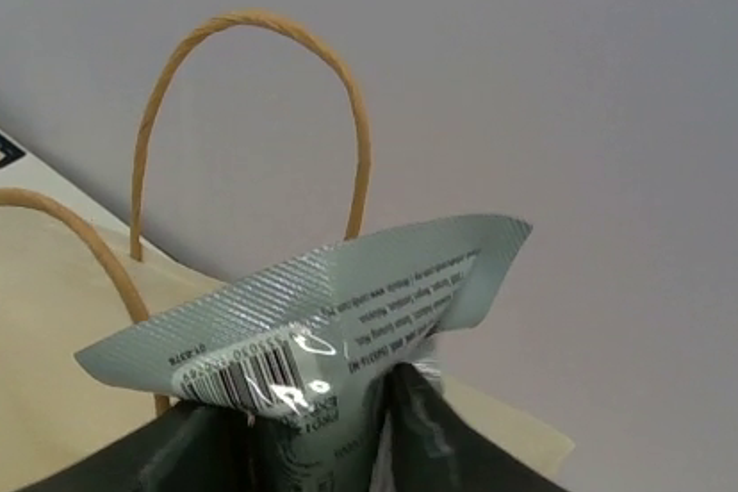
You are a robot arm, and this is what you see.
**How far is the held wrapper at x=312, y=319 from my fingertips?
[a] 2.6 cm
[b] 3.7 cm**
b

